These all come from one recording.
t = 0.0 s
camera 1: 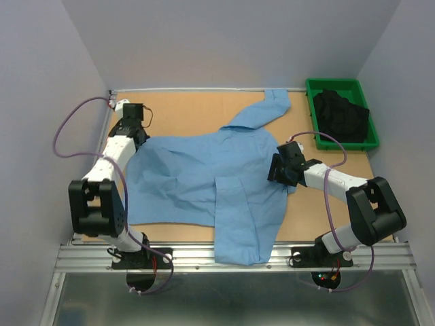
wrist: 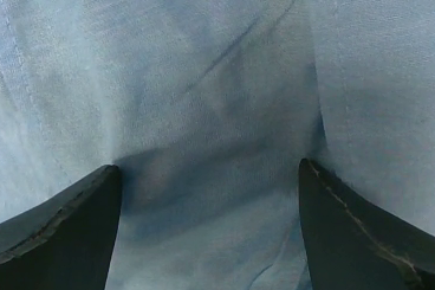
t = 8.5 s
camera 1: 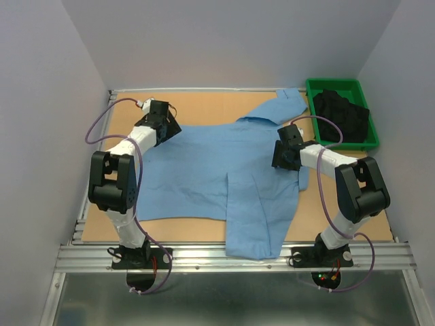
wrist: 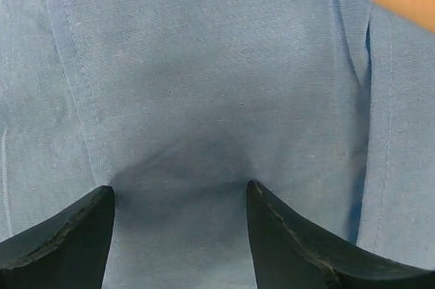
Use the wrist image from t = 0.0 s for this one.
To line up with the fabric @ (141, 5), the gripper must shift left.
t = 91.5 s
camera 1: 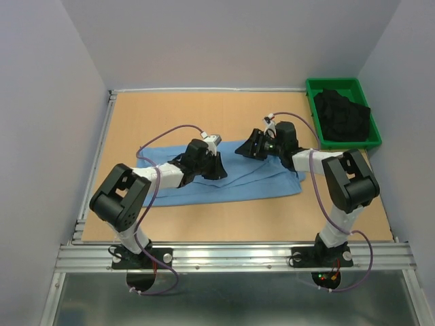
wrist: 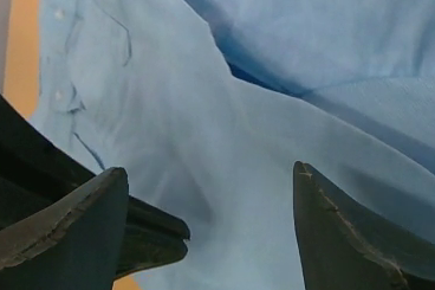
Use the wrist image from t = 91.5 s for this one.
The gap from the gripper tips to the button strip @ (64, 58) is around 35.3 cm.
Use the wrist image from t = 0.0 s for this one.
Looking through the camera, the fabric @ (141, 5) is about 13.3 cm away.
